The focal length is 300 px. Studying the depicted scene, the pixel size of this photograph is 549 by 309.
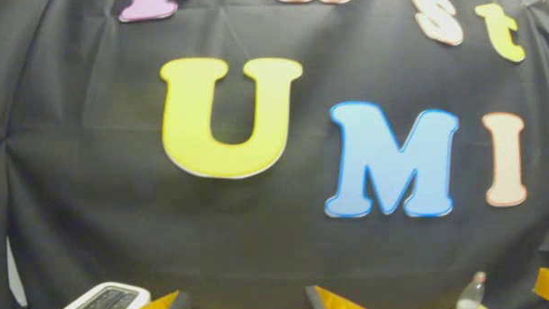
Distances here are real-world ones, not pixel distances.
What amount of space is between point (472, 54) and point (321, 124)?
470mm

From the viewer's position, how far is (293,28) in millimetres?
603

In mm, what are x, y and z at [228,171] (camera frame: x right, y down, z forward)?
(-97, 40, 609)

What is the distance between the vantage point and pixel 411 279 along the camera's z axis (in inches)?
23.52

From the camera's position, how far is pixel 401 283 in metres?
0.601

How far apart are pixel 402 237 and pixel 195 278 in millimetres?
490

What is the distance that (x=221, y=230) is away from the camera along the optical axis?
602 mm

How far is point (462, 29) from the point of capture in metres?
0.565

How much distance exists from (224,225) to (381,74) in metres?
0.505

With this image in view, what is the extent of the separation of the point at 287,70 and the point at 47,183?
2.295ft

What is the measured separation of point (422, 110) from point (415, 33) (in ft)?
0.696

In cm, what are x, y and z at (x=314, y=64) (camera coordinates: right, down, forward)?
(8.8, -21.9, 59.3)

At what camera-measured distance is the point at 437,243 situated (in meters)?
0.588

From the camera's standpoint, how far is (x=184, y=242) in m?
0.604

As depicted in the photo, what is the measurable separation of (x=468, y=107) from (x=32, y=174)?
3.817 ft

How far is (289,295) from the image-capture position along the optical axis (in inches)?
24.01

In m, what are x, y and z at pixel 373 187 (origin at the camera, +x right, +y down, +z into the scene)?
(0.213, 0.078, 0.597)

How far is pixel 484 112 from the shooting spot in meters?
0.583
